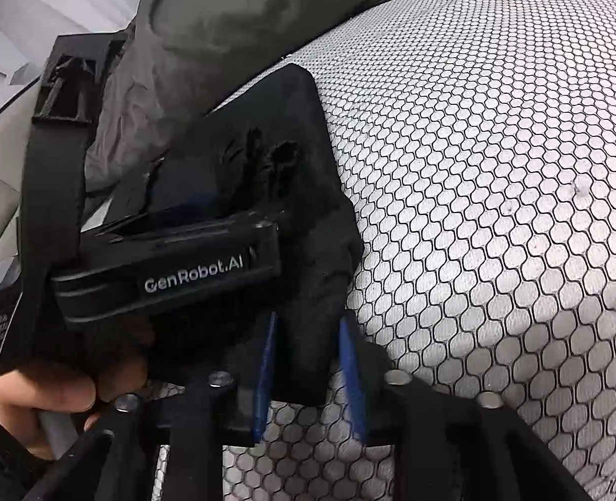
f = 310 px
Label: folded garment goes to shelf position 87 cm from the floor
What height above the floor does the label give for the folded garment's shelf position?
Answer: The label gives a height of 87 cm.
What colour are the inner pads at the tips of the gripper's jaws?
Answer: The inner pads are blue.
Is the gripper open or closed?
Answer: The gripper is open, with a gap between its jaws.
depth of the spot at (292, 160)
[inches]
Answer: 6.9
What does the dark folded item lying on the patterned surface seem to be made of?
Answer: Soft fabric
